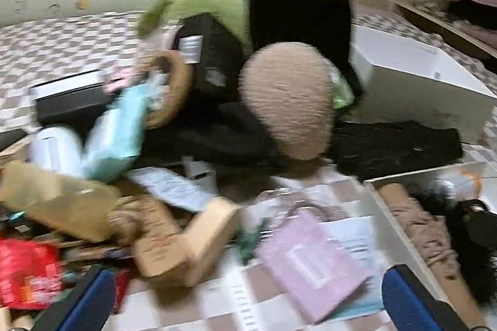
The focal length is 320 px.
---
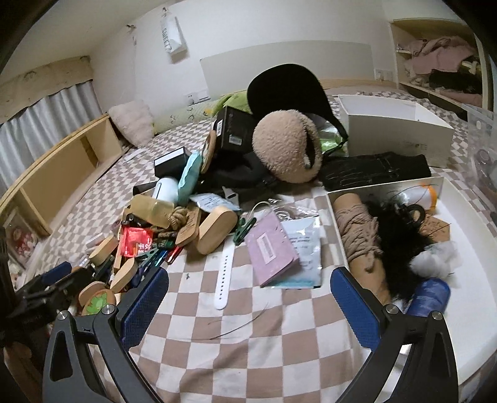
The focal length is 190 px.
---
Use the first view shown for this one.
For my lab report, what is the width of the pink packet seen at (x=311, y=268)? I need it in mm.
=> 66
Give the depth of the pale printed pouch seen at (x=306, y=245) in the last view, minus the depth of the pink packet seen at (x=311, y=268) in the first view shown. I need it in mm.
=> -39
